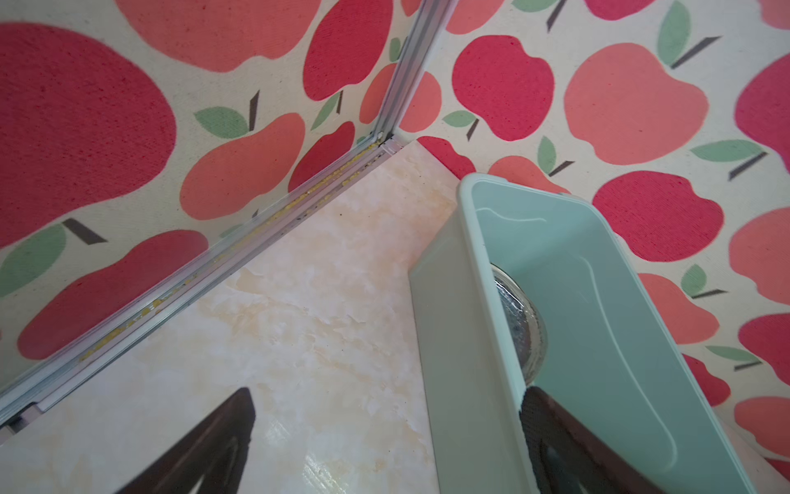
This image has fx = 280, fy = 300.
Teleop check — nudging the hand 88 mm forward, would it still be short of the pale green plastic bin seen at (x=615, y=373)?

yep

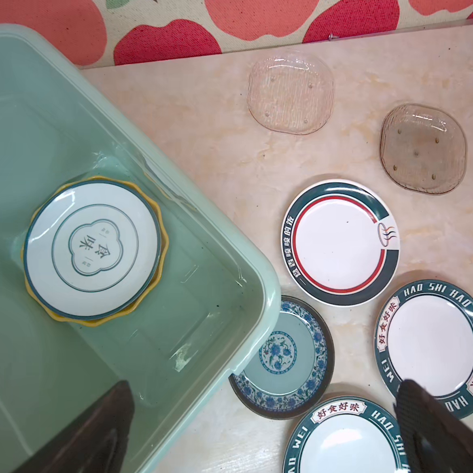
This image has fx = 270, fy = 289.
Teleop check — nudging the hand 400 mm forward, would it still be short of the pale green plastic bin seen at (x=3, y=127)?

nope

